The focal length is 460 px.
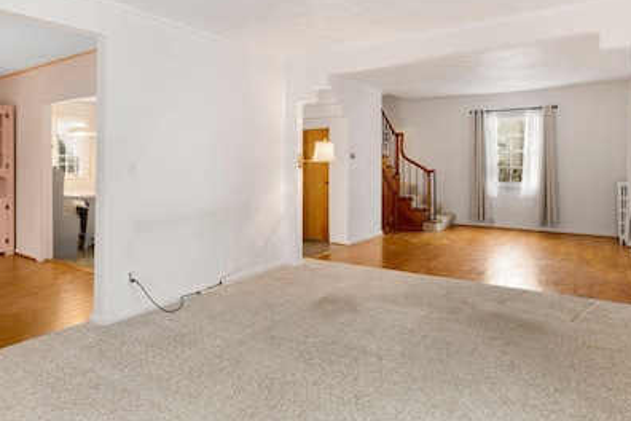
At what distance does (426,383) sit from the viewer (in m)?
2.84

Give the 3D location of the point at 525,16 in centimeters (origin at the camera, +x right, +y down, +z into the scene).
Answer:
(184, -173, 413)

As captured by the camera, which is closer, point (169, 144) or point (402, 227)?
point (169, 144)

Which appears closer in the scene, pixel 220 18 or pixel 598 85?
pixel 220 18

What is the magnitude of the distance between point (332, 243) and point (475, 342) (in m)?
3.99

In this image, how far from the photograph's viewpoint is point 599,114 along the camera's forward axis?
27.6ft

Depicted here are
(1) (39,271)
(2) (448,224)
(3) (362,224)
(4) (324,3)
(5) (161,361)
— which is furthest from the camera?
(2) (448,224)

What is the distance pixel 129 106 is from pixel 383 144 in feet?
20.2

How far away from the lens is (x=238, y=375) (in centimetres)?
283

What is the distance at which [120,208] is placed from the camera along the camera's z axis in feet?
12.0

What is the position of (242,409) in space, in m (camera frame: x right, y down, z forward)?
(-0.39, 1.02, 2.47)

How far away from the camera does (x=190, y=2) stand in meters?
3.47

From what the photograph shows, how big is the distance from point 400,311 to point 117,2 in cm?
347

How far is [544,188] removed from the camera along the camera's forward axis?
8.89 meters

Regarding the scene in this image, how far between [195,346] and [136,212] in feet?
4.21

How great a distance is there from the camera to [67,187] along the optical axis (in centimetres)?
841

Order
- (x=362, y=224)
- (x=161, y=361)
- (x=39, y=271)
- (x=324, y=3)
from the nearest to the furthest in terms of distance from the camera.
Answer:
(x=161, y=361), (x=324, y=3), (x=39, y=271), (x=362, y=224)

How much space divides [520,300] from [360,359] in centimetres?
211

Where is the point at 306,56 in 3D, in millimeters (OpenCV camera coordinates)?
(-118, -1868, 5420)

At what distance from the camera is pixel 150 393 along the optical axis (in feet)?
8.48

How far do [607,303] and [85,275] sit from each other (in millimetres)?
5321

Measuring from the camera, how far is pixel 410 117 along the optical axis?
10087 millimetres

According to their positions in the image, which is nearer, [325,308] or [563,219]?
[325,308]
